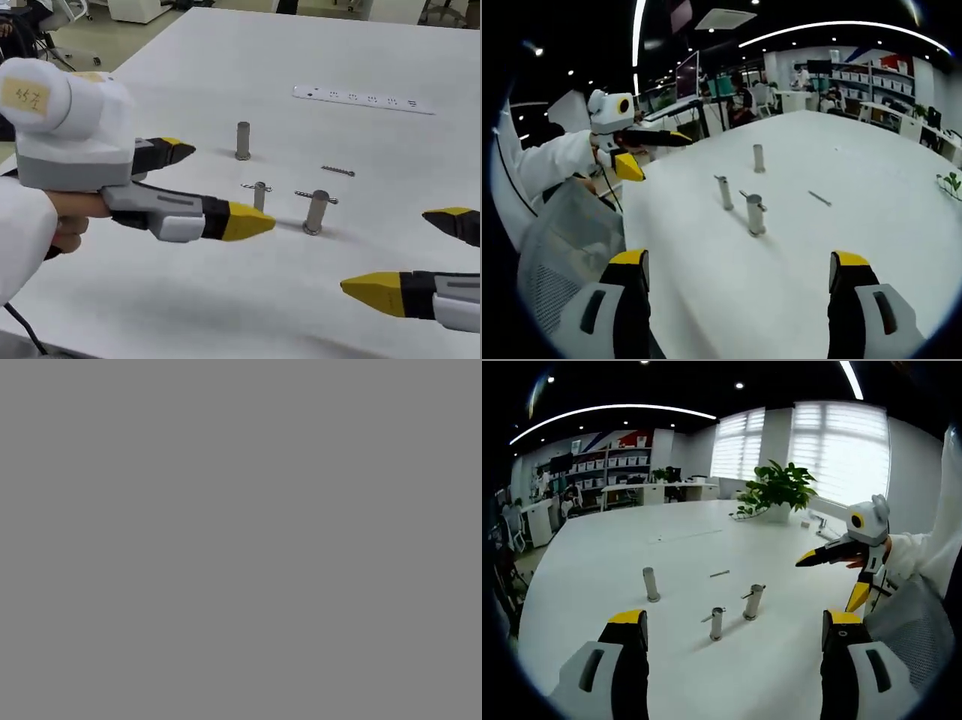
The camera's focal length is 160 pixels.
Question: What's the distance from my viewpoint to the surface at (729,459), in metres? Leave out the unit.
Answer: 3.48

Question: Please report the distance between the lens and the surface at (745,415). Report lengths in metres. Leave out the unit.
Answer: 2.85

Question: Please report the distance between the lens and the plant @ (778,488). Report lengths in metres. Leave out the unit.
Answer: 0.79

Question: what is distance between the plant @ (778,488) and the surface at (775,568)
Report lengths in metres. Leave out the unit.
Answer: 0.53

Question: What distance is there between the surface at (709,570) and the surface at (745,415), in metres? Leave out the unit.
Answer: 4.00

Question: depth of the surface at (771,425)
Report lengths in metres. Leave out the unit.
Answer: 2.39

